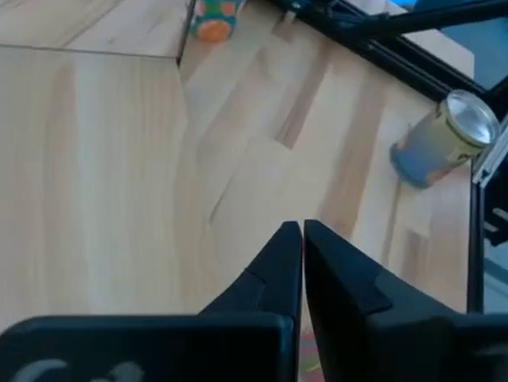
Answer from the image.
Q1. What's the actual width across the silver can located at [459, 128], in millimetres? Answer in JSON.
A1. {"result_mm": 61}

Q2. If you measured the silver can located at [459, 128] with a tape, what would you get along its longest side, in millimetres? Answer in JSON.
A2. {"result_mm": 118}

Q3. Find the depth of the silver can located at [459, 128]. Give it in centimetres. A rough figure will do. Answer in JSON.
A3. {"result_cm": 38}

